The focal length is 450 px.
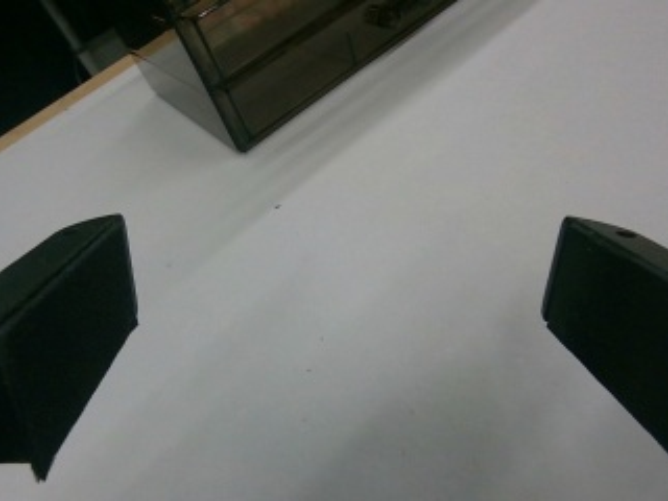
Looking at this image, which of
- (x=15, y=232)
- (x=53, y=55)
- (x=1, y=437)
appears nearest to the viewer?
(x=1, y=437)

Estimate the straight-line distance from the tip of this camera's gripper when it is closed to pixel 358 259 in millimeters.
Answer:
57

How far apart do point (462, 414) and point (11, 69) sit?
65.80 inches

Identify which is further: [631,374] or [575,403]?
[575,403]

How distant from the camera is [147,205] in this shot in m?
0.231

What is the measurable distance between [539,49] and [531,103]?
44mm

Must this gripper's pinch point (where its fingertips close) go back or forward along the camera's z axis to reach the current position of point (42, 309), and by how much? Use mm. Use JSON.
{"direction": "back", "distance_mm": 47}

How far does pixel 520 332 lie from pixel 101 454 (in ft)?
0.454

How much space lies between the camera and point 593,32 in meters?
0.219

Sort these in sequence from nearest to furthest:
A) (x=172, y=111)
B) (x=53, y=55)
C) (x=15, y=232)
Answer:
(x=15, y=232), (x=172, y=111), (x=53, y=55)

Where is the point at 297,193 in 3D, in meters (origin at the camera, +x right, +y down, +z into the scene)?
(-0.017, -0.026, 0.204)

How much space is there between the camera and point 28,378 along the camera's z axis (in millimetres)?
62

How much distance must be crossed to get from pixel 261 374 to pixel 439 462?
6.1cm

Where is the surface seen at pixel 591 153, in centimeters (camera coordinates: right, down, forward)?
(9.4, -3.6, 17.1)

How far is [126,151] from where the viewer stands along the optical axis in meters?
0.276

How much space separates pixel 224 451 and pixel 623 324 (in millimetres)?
110

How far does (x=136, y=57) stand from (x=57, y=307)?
26.1 centimetres

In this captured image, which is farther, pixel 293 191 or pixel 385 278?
pixel 293 191

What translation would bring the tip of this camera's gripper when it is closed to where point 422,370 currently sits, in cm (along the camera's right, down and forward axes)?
(2.3, 3.3, 2.3)

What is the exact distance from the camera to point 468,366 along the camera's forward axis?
0.132 m

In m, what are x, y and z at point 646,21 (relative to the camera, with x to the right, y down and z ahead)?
(0.141, -0.104, 0.213)

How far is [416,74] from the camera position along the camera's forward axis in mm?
238

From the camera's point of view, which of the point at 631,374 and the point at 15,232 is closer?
the point at 631,374

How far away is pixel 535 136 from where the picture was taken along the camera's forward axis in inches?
7.29

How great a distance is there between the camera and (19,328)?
0.060 meters

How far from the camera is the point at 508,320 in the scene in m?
0.138

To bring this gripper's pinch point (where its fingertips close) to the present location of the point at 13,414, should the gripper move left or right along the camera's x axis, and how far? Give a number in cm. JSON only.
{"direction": "left", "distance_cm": 4.8}
